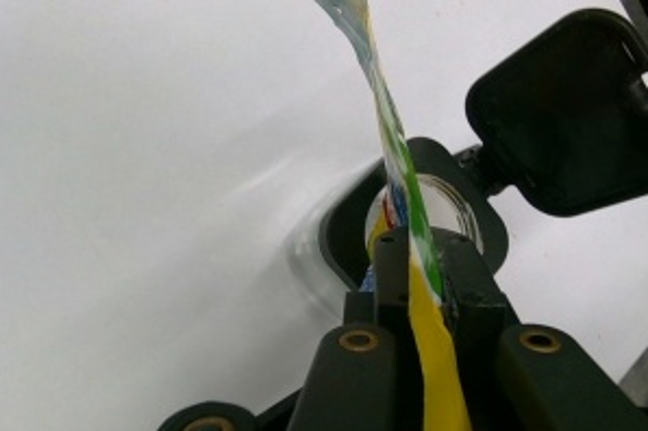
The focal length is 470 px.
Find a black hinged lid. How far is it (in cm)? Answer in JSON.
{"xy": [579, 116], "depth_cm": 17.5}
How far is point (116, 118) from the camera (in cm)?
23.4
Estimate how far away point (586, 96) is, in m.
0.169
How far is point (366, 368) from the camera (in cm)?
7.0
